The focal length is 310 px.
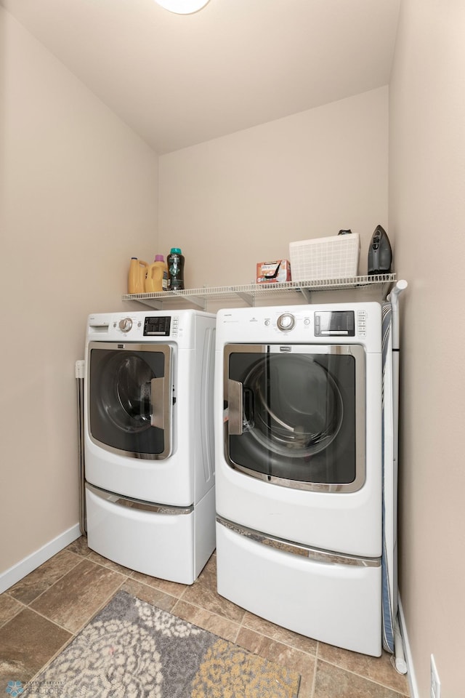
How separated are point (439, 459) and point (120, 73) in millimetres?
2530

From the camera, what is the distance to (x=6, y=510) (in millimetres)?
1484

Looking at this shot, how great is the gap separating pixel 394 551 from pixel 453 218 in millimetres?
1177

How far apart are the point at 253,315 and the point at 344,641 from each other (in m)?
1.30

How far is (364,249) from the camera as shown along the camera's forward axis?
199cm

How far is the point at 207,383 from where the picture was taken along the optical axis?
1597mm

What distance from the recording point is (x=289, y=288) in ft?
5.84

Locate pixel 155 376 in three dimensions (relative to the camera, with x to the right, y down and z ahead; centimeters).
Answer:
(-37, 13, 148)

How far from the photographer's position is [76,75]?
1876 millimetres

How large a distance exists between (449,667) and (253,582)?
0.77 metres

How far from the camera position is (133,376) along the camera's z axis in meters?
1.59

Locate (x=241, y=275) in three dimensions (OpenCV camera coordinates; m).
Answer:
(0.07, -0.55, 2.32)

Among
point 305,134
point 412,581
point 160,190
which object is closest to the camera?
point 412,581

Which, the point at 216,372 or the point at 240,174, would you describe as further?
the point at 240,174

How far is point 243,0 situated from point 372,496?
7.31 feet

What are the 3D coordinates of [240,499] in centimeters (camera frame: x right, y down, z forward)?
(4, 65, 133)

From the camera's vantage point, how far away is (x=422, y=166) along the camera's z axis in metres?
1.03

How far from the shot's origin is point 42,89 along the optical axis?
5.48 feet

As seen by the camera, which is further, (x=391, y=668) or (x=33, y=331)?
(x=33, y=331)

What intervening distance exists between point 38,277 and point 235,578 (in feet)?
5.79

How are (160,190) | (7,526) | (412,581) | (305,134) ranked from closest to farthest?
(412,581), (7,526), (305,134), (160,190)

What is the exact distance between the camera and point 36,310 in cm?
163
